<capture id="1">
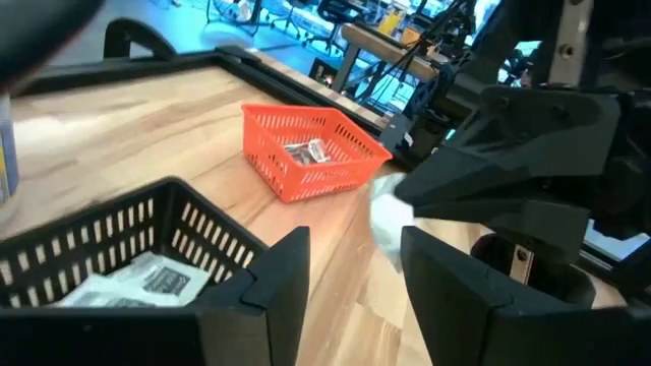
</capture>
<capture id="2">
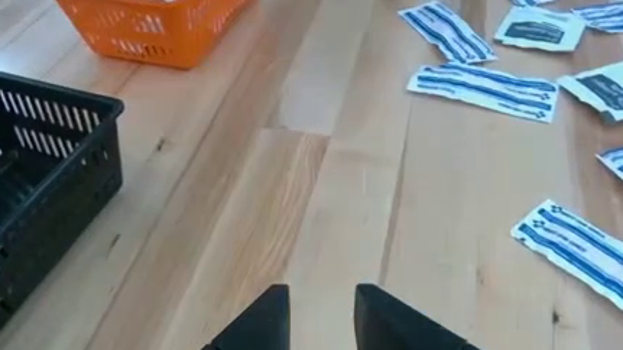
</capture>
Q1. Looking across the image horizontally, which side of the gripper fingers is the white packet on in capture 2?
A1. right

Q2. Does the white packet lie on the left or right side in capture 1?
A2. left

